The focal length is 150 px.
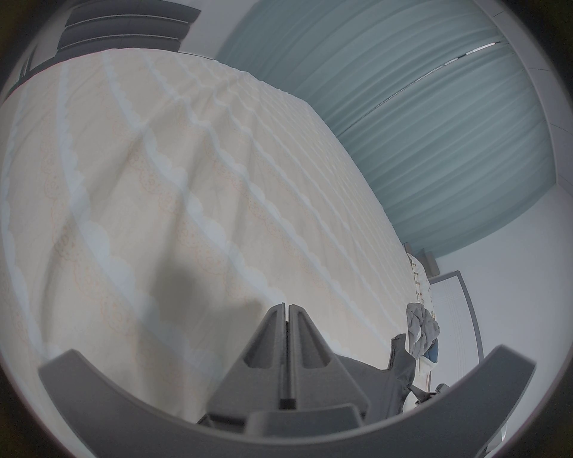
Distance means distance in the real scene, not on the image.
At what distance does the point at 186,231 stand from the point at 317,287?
0.155 m

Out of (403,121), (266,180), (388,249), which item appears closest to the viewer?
(266,180)

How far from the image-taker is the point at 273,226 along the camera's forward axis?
174mm

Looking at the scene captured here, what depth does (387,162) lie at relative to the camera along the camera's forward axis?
3.536ft

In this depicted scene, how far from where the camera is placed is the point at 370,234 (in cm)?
44.7

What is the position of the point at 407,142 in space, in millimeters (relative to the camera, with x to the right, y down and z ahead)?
(963, -697, 924)

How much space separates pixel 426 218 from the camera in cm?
114.2

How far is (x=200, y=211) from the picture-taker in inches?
4.70

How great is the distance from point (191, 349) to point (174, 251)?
0.067 meters

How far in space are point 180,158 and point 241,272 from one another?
0.120 metres

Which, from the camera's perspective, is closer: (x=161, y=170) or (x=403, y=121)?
(x=161, y=170)

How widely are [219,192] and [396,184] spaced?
1.463 m

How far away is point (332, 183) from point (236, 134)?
26.6cm

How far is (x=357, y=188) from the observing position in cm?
58.7

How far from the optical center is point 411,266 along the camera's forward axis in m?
1.078

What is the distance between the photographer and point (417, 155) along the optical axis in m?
0.934

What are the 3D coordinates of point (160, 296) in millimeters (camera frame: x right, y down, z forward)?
(-78, 41, 75)

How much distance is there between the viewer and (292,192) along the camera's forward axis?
0.230 m

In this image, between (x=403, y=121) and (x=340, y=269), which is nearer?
(x=340, y=269)

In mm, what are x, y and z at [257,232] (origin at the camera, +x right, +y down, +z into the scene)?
(-29, 2, 155)

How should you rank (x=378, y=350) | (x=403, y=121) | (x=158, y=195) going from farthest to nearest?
(x=403, y=121), (x=378, y=350), (x=158, y=195)

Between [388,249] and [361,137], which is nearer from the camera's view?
[388,249]

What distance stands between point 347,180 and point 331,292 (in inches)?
17.66
